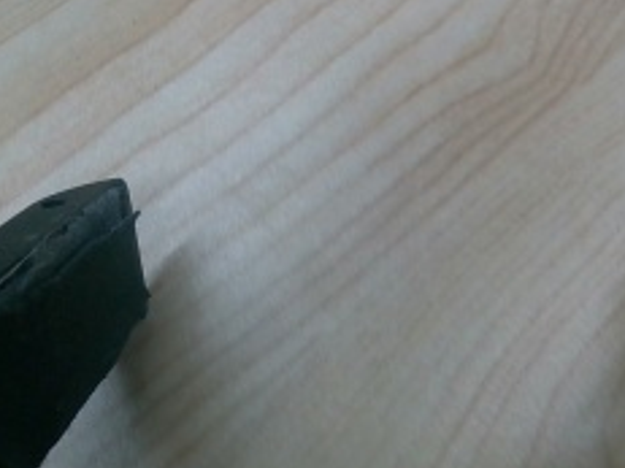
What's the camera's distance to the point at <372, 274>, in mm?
Somewhere near 96 mm.

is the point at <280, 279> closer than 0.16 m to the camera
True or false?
True

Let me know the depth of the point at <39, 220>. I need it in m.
It's about 0.077 m away.

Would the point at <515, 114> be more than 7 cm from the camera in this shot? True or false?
True

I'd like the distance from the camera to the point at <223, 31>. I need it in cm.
It's roughly 11.6 cm from the lens.

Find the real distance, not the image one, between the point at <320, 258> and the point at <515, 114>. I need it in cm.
Around 4.4 cm, point to point.

